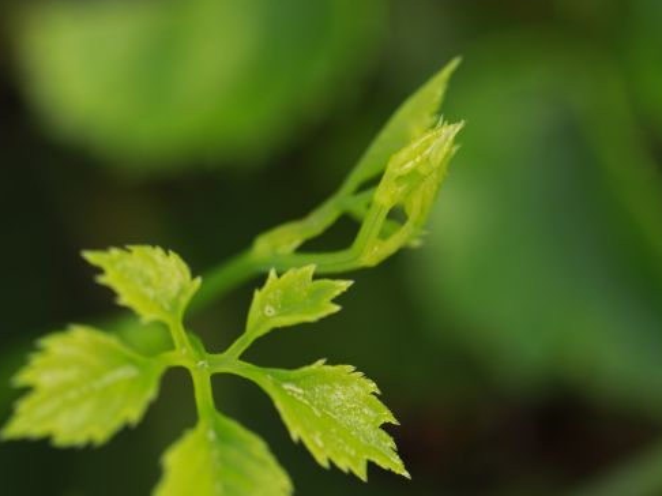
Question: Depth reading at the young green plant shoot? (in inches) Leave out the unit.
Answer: 9.4

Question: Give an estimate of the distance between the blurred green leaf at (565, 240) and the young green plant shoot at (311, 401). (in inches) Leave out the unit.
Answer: 6.8

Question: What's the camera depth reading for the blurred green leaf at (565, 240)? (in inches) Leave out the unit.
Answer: 15.7

